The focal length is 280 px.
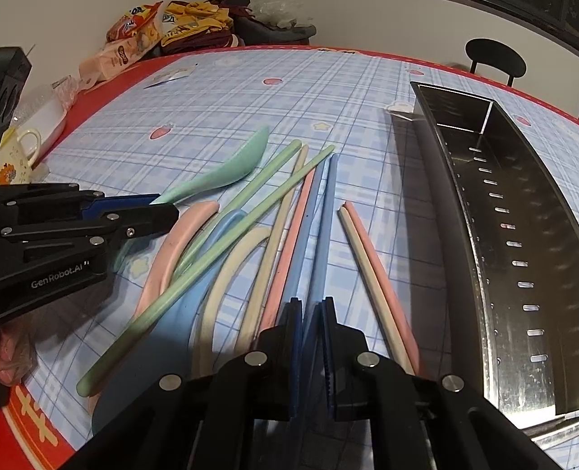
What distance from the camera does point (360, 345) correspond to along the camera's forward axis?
0.282ft

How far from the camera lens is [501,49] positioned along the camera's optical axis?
59.5cm

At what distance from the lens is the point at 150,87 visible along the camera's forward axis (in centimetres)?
39.4

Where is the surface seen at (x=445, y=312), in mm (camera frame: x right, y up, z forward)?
(79, -40, 123)

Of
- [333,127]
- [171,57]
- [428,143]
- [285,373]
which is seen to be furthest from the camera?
[171,57]

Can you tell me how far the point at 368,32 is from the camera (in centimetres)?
91.1

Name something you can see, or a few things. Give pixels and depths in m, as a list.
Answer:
- metal tray [536, 250]: 0.135 m

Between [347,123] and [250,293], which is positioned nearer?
[250,293]

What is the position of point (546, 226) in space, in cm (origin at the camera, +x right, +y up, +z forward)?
(17.5, 0.6, 12.9)

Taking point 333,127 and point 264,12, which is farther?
point 264,12

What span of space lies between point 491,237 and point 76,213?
0.266m

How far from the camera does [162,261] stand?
0.445 ft

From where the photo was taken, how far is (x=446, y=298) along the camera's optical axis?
5.02 inches

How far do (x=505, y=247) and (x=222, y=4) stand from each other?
1167mm

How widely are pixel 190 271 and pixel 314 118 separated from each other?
0.192 metres

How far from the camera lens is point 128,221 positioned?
5.26 inches

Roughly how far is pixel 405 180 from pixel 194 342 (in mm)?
172

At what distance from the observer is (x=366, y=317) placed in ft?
0.418
